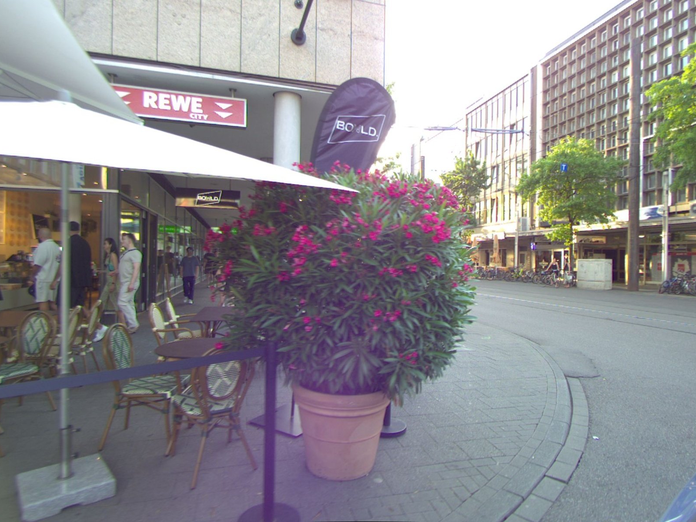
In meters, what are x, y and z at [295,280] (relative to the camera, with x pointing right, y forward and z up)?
(-0.29, 2.43, -0.11)

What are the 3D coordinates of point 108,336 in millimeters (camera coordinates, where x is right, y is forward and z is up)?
(-4082, 7552, -1243)

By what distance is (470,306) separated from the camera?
1469 centimetres

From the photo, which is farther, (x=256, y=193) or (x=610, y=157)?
(x=610, y=157)

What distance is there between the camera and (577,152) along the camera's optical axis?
24113 mm

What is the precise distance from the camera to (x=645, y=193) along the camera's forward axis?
25.6 metres

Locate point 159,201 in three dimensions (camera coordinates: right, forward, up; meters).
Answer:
(-8.60, 20.10, 2.62)

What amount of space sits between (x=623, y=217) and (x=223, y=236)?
29.0m

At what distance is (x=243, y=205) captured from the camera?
2866mm

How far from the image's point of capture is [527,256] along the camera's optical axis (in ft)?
123

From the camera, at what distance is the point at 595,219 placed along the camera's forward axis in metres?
23.4

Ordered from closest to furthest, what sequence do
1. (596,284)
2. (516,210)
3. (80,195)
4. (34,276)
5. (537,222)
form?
(80,195) < (34,276) < (596,284) < (537,222) < (516,210)

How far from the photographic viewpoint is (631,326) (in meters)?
10.1

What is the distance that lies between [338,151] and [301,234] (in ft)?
5.80

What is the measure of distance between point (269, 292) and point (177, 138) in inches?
37.2

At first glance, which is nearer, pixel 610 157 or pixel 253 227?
pixel 253 227

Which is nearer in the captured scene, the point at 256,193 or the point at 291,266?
the point at 291,266

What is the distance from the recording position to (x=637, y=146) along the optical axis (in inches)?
845

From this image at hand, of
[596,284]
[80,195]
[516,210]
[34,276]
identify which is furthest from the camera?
[516,210]

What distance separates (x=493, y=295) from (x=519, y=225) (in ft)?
53.0

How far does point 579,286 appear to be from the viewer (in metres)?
24.1

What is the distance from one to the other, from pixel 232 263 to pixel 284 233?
39 centimetres

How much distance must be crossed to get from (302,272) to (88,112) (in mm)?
1399
